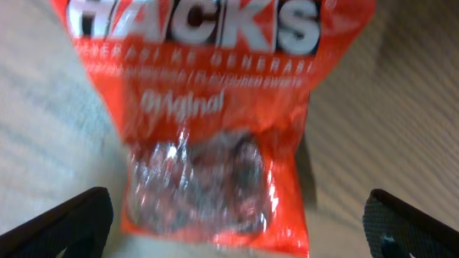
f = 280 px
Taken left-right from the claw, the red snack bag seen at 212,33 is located 0.7 centimetres to the left.
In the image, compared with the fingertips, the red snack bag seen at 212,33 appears higher.
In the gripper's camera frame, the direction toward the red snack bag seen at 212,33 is up.
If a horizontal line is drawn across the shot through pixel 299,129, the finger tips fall below it.
